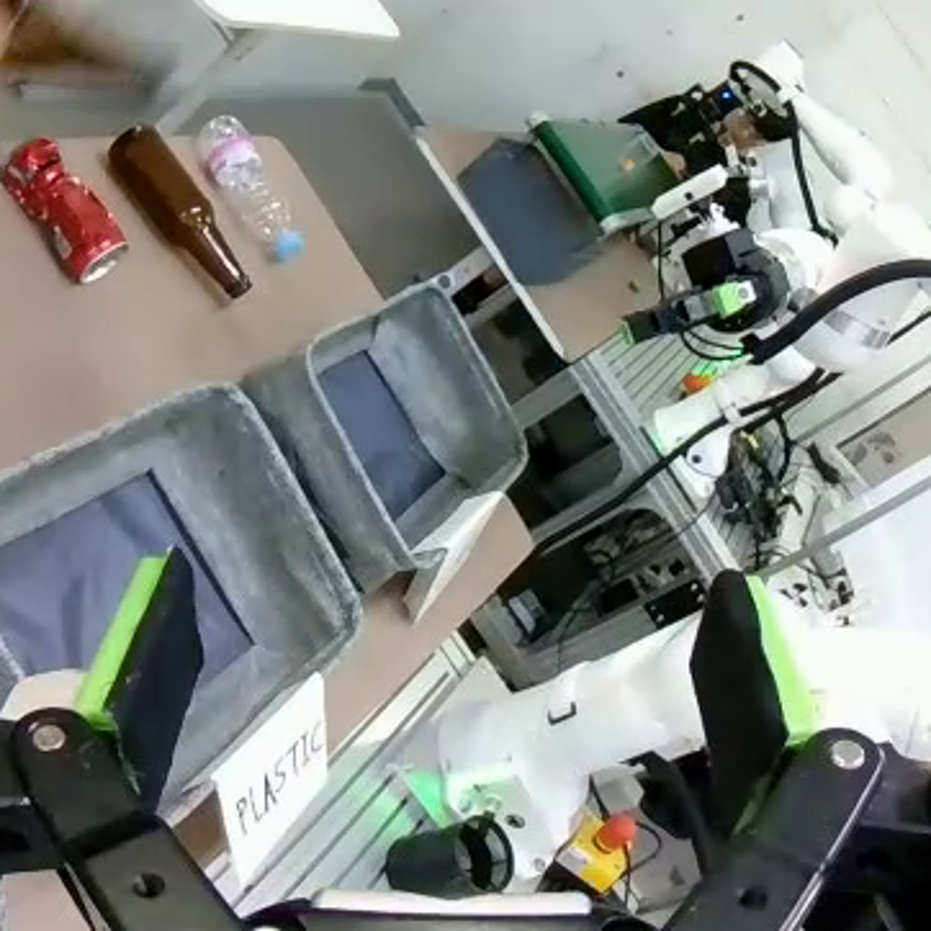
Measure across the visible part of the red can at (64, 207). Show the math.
Physical size ≈ 5.3 cm
Endpoints: (39, 226), (90, 190)
Size in the image = √((90 - 39)² + (226 - 190)²) = 62 px
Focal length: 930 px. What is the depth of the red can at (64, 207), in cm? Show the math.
Distance from the camera = focal length · physical size / size in the image = 930 · 5.3 / 62 = 79.5 cm
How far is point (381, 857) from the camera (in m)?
0.842
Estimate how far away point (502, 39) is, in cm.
334.1
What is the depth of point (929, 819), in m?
0.086
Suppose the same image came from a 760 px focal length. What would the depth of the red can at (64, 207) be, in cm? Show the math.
Distance from the camera = focal length · physical size / size in the image = 760 · 5.3 / 62 = 65.0 cm
